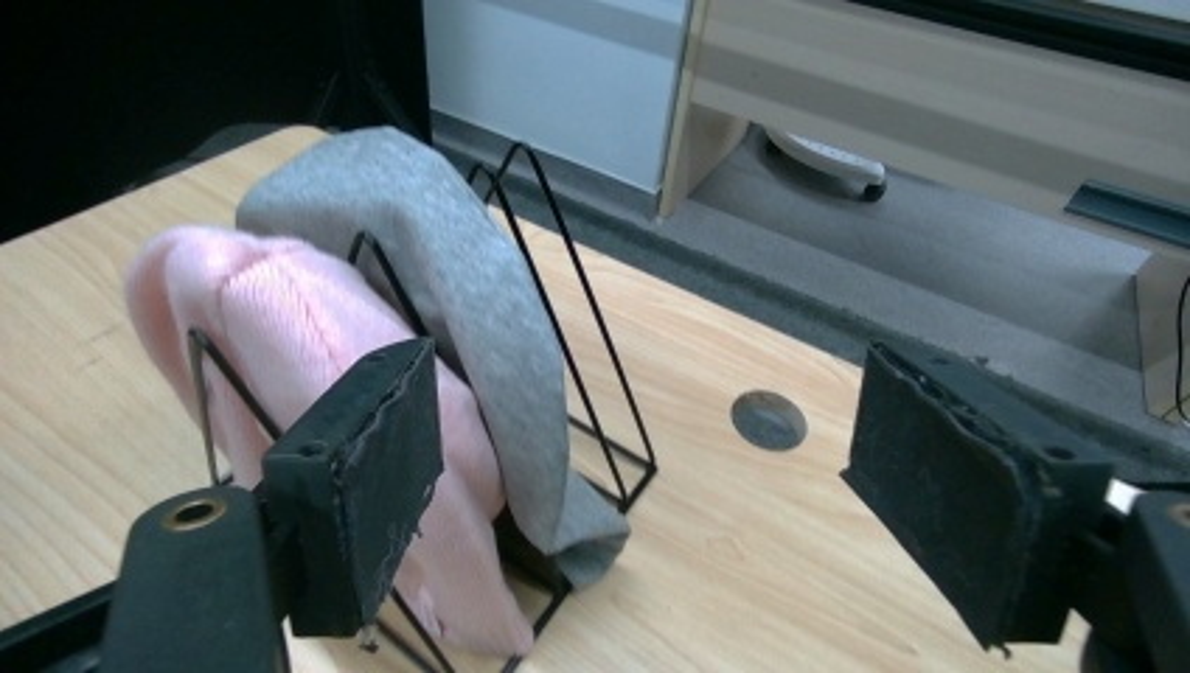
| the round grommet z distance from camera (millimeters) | 401 |
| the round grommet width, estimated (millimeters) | 49 |
